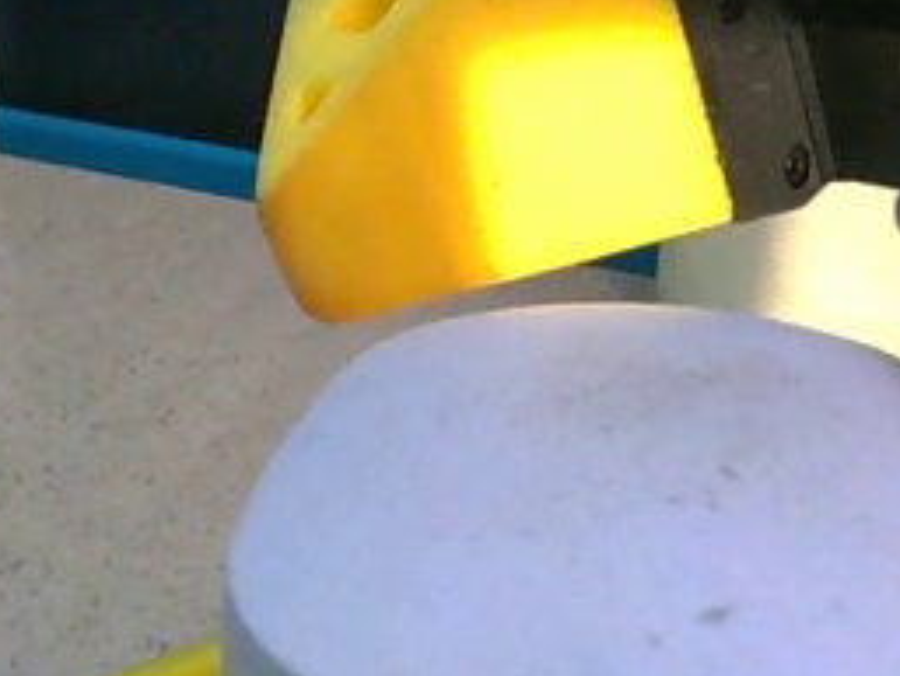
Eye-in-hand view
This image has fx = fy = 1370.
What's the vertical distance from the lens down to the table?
334mm
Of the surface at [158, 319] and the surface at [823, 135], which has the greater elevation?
The surface at [823, 135]
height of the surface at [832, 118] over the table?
270mm
